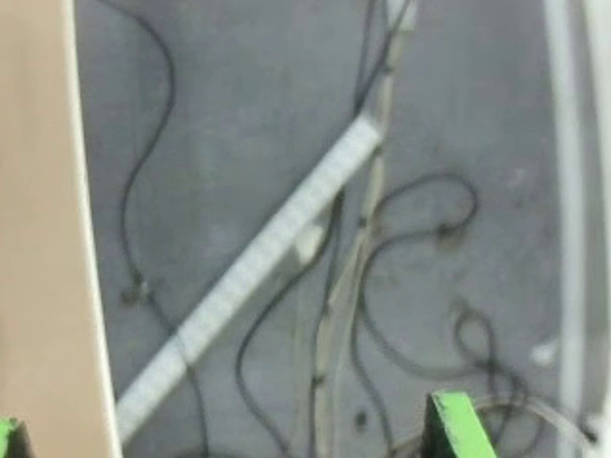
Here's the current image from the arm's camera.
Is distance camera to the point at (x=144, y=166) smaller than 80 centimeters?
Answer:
no
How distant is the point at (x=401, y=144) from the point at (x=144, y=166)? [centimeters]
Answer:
51.4
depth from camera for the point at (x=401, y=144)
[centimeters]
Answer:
139.3
